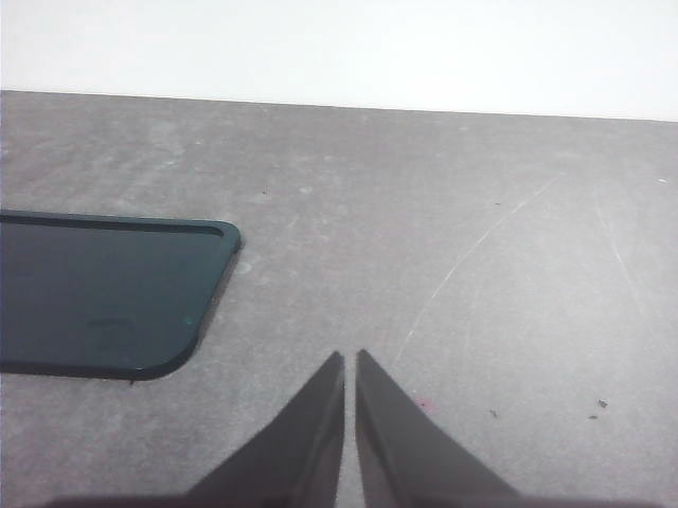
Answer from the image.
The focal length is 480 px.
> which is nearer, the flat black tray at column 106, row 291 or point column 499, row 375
point column 499, row 375
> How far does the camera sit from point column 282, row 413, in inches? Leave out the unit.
4
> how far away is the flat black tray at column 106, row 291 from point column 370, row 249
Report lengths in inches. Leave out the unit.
7
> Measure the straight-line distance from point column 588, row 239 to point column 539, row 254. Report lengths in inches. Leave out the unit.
2
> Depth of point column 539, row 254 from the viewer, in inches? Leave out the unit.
15
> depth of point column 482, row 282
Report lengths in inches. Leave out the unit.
14
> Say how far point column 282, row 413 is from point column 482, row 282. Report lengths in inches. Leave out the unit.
11
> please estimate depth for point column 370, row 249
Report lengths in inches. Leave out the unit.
15
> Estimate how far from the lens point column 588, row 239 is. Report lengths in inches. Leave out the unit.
16
